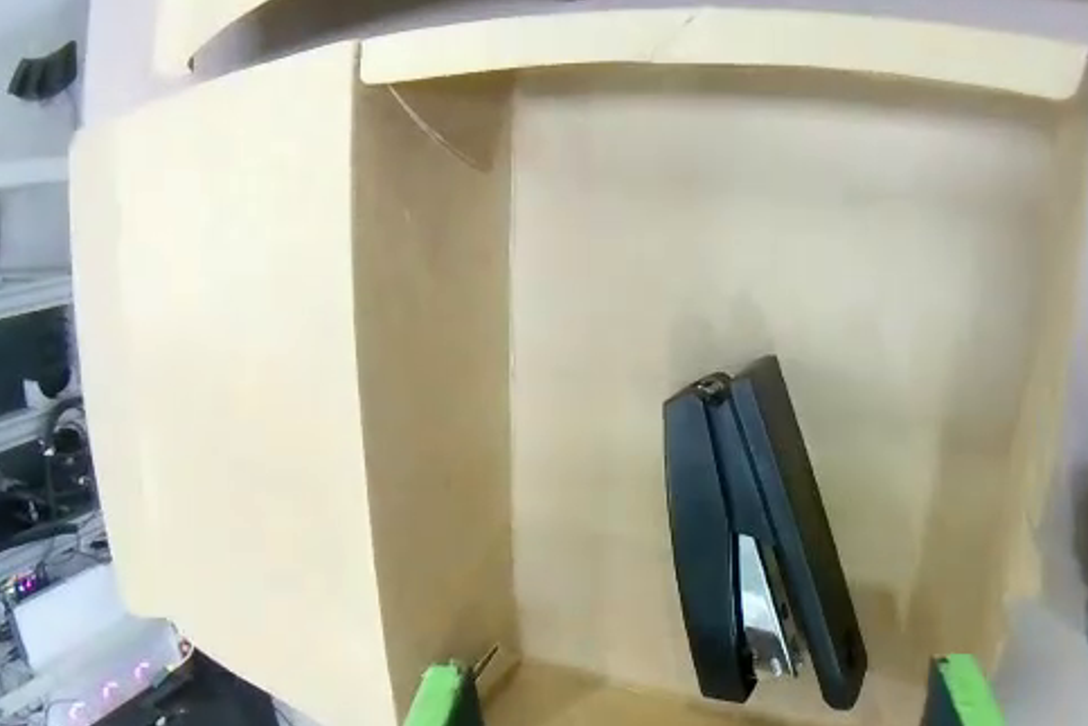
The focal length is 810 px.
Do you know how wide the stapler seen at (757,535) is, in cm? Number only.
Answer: 5.2
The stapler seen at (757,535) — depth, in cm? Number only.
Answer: 25.5
